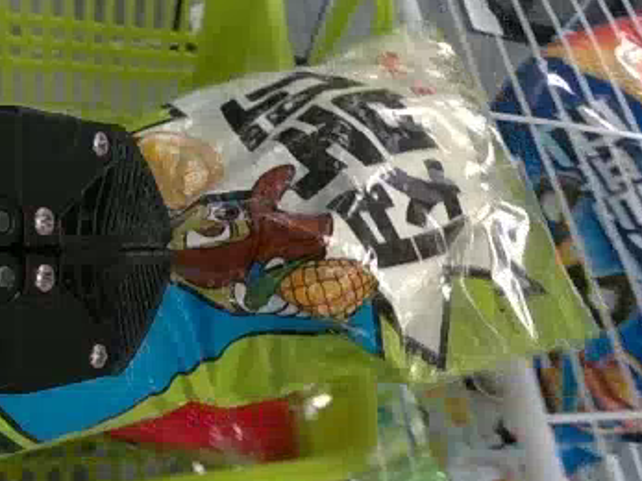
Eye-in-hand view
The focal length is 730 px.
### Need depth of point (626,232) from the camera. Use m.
Roughly 0.419 metres

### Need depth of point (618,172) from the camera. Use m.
Roughly 0.433 metres

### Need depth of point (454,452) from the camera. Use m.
Roughly 0.509 metres

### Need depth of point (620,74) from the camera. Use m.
Roughly 0.463 metres

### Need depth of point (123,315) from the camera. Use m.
Roughly 0.162 metres

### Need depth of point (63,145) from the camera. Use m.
Roughly 0.141 metres

